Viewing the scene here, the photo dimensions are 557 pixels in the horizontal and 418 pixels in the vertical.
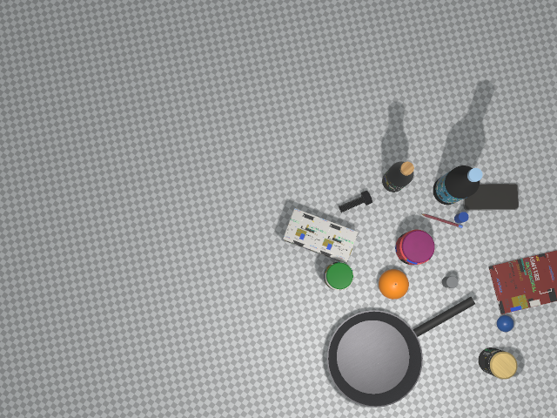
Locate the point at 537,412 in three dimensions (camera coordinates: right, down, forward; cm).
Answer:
(65.9, 51.7, 196.5)

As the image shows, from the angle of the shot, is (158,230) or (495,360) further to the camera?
(158,230)

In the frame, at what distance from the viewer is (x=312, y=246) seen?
1.95m

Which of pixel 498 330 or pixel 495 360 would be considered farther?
pixel 498 330

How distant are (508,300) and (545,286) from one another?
0.335ft

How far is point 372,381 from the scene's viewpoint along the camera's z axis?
1.97 m

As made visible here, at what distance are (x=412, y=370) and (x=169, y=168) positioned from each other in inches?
32.04

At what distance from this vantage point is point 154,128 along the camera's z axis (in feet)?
6.69

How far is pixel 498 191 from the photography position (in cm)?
201.1

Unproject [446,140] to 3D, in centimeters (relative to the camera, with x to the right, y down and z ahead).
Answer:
(44.3, -18.0, 203.2)

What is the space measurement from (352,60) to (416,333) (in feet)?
2.40

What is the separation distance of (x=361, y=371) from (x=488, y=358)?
0.32 m

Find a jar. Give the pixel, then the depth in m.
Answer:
(338,276), 1.894 m

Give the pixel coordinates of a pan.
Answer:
(379, 355)

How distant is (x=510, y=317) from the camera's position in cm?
195.8

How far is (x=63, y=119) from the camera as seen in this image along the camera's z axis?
2044mm

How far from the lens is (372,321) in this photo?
1.99m

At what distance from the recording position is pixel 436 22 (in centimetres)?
206.2
